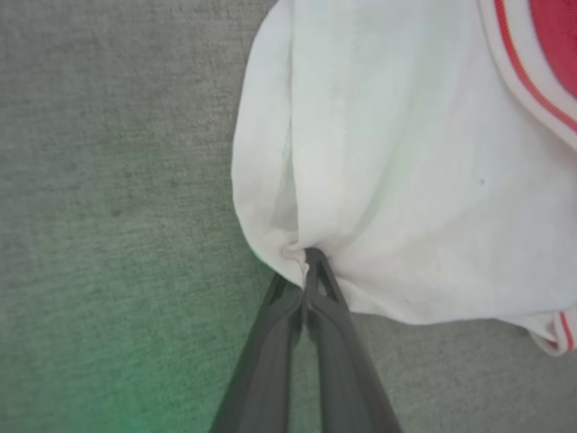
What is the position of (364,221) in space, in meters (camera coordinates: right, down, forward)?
(0.023, 0.001, 0.089)

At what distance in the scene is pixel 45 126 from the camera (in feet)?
0.26

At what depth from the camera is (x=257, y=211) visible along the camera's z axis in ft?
0.28

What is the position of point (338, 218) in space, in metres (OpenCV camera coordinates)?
(0.015, 0.000, 0.087)

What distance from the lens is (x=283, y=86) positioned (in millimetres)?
85

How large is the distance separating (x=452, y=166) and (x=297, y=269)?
0.06 m

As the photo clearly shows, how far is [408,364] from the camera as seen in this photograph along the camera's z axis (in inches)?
3.68

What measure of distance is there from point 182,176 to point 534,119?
117 millimetres

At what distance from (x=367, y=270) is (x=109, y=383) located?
3.09 inches

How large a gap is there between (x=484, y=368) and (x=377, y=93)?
99 mm

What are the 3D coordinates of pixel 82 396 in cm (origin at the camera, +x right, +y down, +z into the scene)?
(-5.6, 4.9, 8.2)

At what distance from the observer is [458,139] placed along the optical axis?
0.09m

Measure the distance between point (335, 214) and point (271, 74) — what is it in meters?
0.04

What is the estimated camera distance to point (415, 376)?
94mm

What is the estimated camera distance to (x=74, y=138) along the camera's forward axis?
0.08 meters

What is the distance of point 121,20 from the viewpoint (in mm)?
80

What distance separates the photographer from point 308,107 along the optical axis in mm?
86

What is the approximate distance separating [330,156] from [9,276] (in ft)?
0.30
